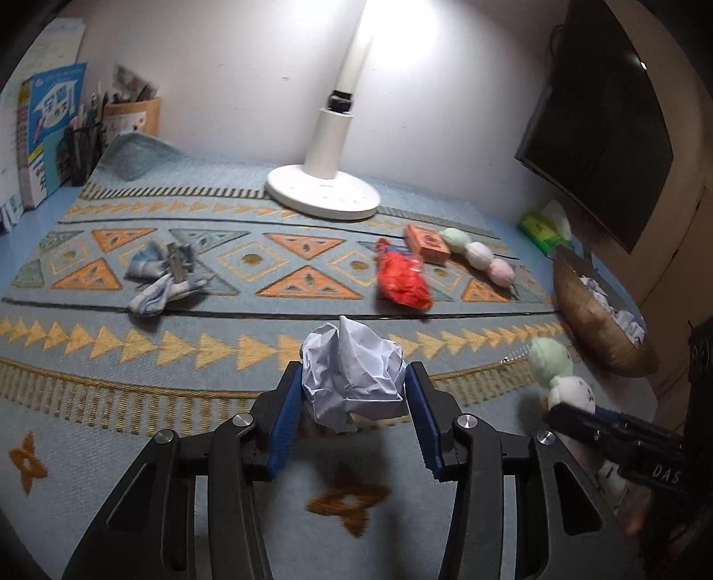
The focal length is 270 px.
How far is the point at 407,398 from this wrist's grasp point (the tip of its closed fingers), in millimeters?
32

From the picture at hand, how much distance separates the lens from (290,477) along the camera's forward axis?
0.111 meters

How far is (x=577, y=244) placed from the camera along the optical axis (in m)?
0.480

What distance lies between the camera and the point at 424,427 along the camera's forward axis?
0.084 meters

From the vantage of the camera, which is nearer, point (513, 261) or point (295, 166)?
point (295, 166)

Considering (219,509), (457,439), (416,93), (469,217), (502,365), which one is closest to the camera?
(219,509)

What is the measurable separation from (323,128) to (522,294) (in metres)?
0.345

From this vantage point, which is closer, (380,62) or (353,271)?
(353,271)

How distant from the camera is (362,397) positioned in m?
0.103

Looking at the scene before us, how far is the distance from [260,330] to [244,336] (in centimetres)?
1.1

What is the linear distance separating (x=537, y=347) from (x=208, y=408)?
21.2 centimetres

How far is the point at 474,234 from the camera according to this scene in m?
0.425

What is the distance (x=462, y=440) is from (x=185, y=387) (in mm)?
138

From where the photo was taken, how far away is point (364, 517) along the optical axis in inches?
4.09

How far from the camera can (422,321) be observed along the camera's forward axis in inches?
8.84

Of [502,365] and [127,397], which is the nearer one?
[127,397]

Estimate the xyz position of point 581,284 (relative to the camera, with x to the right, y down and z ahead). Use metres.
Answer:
(0.268, -0.016, 0.240)

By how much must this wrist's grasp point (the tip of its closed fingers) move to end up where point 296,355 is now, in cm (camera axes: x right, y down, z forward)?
(-3.5, 0.1, 3.5)

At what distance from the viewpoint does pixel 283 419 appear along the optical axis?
8.3 centimetres

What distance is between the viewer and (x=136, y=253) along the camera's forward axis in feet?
0.547

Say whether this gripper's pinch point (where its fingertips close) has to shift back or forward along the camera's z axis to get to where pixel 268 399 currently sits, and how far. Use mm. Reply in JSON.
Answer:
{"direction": "back", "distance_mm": 42}

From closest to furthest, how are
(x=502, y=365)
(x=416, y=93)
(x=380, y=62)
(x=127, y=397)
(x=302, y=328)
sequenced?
(x=127, y=397), (x=302, y=328), (x=502, y=365), (x=380, y=62), (x=416, y=93)

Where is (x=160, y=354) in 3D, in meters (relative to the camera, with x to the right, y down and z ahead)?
(-0.116, 0.034, 0.132)

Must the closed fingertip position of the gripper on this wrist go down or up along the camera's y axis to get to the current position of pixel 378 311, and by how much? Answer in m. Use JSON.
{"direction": "up", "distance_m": 0.024}

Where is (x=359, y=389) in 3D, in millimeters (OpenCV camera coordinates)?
(2, 36, 103)

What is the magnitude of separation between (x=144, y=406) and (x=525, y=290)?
0.431 metres

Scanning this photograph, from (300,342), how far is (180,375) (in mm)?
80
